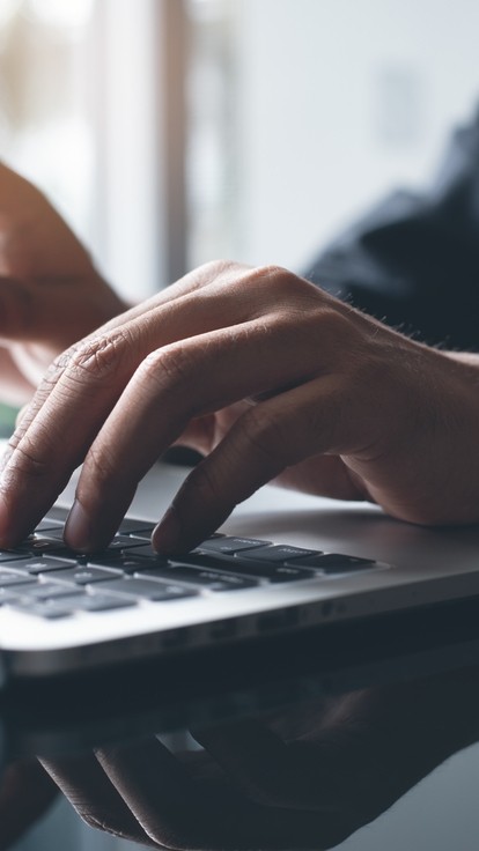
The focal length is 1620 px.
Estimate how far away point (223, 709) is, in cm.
35.5
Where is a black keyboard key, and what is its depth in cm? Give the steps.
Position in the image: (244, 567)
Edge pixels: (172, 557), (314, 577)
Apparent size = sqrt((314 - 172)^2 + (577 - 557)^2) = 143 px
Real size ≈ 3.6 cm
Depth = focal length * real size / apparent size = 1620 * 3.6 / 143 = 40.8 cm
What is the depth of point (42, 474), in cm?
44.8
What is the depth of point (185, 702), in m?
0.36
